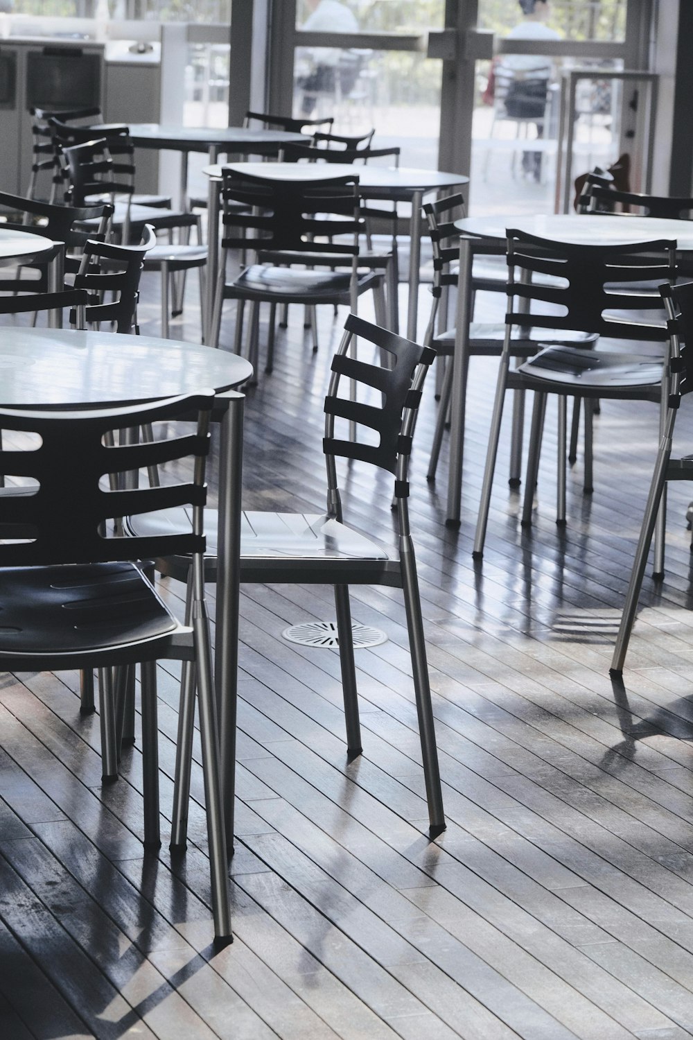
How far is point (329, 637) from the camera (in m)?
6.276
